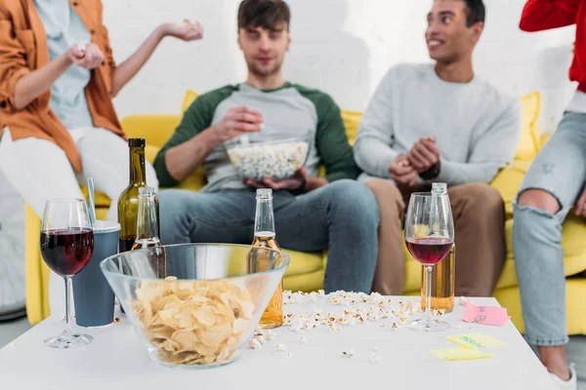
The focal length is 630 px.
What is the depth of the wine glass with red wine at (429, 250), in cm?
103.8
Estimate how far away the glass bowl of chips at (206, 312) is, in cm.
82.5
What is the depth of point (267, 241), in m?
1.060
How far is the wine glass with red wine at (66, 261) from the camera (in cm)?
94.6
